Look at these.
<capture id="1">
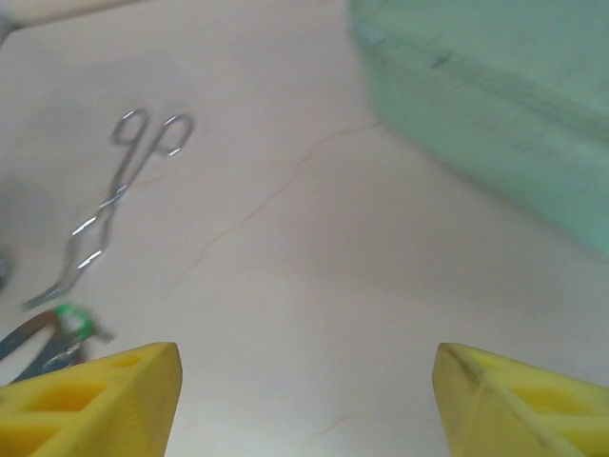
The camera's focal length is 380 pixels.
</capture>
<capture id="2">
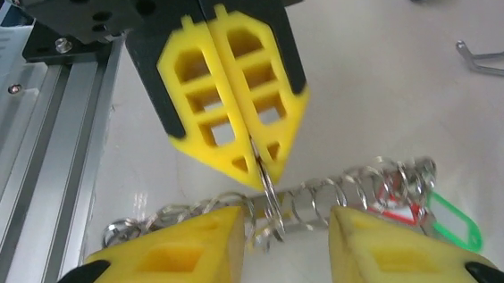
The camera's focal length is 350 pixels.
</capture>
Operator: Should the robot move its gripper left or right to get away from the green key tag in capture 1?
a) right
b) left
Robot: a
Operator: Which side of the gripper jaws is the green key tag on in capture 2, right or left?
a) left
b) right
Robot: b
